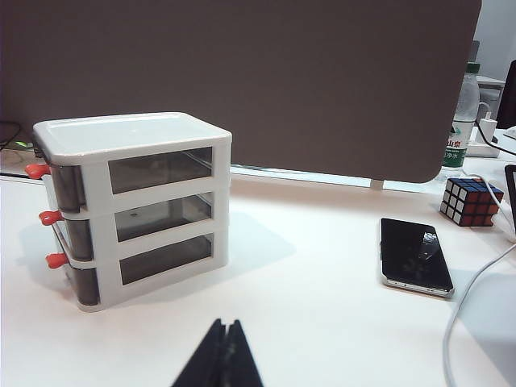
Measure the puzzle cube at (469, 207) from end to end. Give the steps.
Physical size ≈ 7.1 cm
Edges: (469, 179), (469, 226)
Apparent size = 226 - 179 = 47 px
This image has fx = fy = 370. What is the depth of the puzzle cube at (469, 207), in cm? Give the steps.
Distance = focal length × physical size / apparent size = 370 × 7.1 / 47 = 55.9 cm
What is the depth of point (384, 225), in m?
0.52
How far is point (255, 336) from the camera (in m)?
0.33
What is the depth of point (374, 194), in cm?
65.4
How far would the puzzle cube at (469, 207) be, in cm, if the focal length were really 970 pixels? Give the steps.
Distance = focal length × physical size / apparent size = 970 × 7.1 / 47 = 146.5 cm
